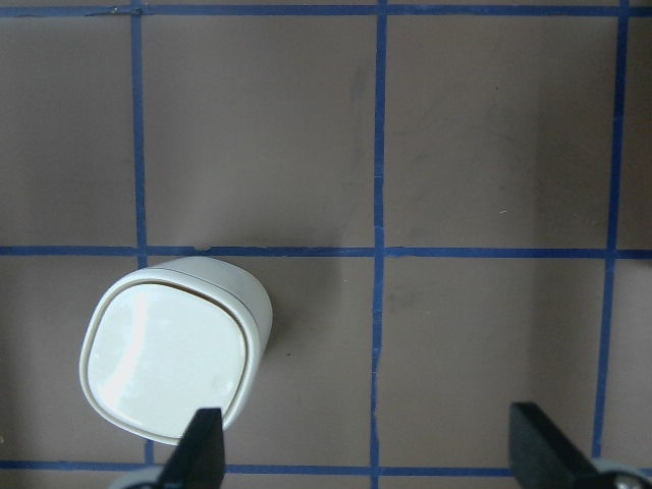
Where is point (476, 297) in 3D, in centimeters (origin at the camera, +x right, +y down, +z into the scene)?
(14.8, 5.8, 48.5)

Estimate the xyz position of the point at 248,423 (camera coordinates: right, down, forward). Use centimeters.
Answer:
(-9.0, 19.4, 50.2)

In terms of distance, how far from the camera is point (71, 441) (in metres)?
0.506

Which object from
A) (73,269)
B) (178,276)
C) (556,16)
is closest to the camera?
(178,276)

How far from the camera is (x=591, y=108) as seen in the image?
462 mm

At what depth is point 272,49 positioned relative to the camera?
1.501 ft

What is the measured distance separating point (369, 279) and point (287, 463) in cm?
21.8

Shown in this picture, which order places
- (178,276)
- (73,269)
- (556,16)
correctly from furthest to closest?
(73,269) > (556,16) > (178,276)

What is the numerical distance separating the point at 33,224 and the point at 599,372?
1.985 feet

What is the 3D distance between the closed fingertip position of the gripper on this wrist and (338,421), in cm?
36.6

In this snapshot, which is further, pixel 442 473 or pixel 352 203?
pixel 442 473

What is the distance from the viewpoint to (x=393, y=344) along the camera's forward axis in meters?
0.491

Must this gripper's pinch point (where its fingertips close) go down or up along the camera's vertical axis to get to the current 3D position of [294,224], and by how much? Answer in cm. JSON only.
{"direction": "up", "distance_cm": 7.7}

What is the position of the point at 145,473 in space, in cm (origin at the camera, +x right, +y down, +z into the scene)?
(-20.3, 25.2, 51.0)

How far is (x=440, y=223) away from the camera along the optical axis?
476 millimetres

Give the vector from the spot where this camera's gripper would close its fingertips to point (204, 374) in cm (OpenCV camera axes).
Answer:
(-10.8, 4.1, 19.8)

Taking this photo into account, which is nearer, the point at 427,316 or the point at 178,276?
the point at 178,276

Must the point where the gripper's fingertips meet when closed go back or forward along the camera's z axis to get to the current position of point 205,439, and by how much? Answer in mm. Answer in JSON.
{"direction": "back", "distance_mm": 34}

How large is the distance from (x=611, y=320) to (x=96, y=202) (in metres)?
0.541

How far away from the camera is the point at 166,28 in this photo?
1.494 feet

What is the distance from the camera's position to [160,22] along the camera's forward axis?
45.5 cm

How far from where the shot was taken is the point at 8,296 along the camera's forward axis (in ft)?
1.598

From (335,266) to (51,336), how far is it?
1.009 ft

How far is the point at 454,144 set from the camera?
467 millimetres

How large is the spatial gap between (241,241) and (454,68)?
272mm

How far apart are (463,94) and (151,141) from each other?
31.1 centimetres
